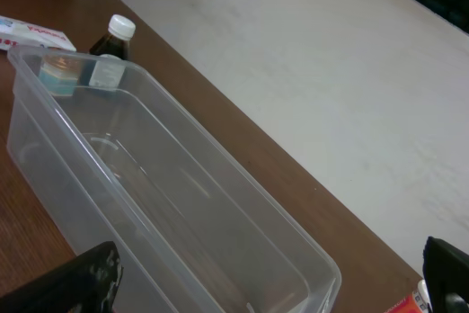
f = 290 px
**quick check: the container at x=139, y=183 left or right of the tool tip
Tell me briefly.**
Measured against the claw, the container at x=139, y=183 lies left.

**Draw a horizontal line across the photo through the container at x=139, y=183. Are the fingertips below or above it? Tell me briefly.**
The fingertips appear below the container at x=139, y=183 in the photo.

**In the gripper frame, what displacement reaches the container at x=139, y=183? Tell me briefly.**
It's 14.2 centimetres left, 10.3 centimetres down and 21.7 centimetres forward.

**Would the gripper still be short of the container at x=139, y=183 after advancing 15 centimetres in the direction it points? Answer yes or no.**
yes

